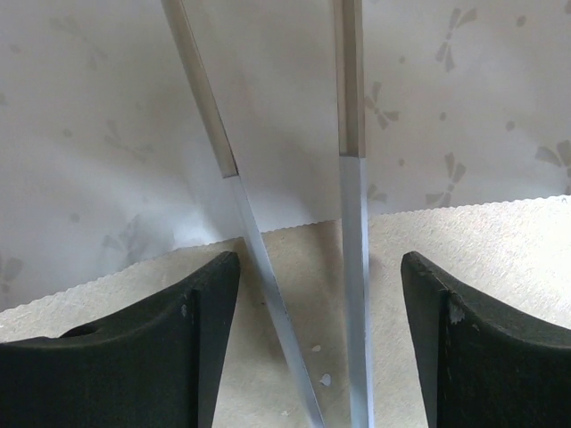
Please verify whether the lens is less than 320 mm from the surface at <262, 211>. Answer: yes
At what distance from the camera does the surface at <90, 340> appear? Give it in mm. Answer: The depth at the surface at <90, 340> is 69 mm.
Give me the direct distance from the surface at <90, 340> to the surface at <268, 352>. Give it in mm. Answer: The distance from the surface at <90, 340> to the surface at <268, 352> is 105 mm.
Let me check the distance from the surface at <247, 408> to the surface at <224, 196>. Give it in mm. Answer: Going straight from the surface at <247, 408> to the surface at <224, 196> covers 92 mm.
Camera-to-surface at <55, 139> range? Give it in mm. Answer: Relative to the camera, the surface at <55, 139> sits at a depth of 140 mm.
